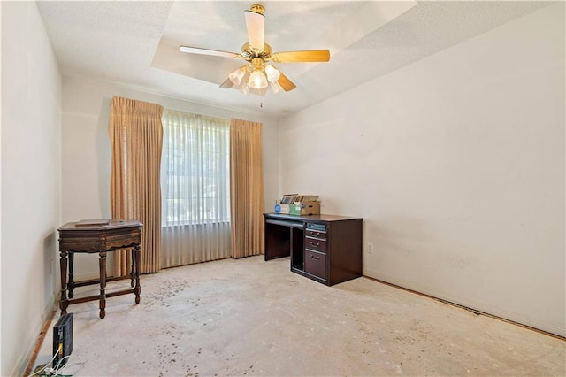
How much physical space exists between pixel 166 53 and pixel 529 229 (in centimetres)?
385

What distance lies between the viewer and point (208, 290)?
2914 mm

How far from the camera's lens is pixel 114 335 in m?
2.00

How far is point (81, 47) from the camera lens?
2.53 m

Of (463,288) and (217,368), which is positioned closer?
(217,368)

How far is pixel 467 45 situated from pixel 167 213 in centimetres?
396

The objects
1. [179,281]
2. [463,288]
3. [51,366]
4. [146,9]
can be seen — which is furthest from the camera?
[179,281]

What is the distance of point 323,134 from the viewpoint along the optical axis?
4062 millimetres

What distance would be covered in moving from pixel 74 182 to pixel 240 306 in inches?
95.9

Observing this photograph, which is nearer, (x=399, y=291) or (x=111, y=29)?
(x=111, y=29)

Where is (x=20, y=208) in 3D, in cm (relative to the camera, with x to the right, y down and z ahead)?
(-164, 12, 167)

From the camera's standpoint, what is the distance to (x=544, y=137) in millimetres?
2064

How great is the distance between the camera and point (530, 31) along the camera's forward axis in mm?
2143

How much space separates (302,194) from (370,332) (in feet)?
8.74

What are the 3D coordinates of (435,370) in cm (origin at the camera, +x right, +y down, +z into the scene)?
(91, 108, 160)

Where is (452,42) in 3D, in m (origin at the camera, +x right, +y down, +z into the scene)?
(1.58, -1.37, 2.50)

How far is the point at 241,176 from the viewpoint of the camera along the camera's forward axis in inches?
173

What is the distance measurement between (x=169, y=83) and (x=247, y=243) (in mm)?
2613

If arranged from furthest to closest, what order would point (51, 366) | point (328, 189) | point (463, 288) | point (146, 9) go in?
point (328, 189)
point (463, 288)
point (146, 9)
point (51, 366)

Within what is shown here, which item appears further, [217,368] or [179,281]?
[179,281]

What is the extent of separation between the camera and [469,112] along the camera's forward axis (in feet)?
8.13

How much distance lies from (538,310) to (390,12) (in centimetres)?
262

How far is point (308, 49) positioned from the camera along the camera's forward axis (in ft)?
9.53
